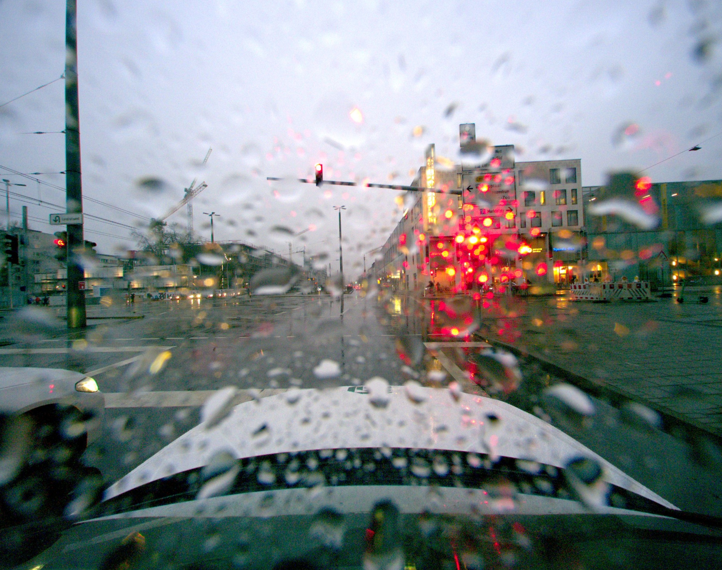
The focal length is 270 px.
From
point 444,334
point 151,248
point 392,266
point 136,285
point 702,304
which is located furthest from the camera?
point 151,248

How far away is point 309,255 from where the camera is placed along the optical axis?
3917 centimetres

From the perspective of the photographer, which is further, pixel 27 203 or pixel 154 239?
pixel 154 239

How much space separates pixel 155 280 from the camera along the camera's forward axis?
6641cm

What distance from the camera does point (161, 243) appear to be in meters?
74.5

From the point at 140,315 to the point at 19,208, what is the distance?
5.60 m

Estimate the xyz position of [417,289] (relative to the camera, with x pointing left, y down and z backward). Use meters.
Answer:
(-9.77, 1.20, -51.22)

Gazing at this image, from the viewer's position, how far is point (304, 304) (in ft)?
128

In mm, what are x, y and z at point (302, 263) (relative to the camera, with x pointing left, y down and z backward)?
(9209, -2892, -39101)

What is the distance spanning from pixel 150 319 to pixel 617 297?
23.9 meters

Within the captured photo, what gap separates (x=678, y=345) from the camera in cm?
537

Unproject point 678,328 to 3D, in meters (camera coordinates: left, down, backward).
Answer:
(-7.99, 1.14, -6.92)

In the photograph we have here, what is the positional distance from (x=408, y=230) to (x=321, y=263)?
81.8ft

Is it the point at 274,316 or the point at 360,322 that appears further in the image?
the point at 274,316

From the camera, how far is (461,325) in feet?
31.6

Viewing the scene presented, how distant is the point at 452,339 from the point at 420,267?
4345cm

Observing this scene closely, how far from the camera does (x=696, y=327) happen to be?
695cm

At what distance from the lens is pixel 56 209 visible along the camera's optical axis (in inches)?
387

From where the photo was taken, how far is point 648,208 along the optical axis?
47.1m

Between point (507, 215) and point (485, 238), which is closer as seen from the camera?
point (507, 215)

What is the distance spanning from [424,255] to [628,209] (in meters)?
37.1

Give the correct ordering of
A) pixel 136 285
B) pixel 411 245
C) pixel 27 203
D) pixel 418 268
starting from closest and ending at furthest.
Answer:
1. pixel 27 203
2. pixel 418 268
3. pixel 411 245
4. pixel 136 285

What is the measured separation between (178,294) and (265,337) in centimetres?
7038
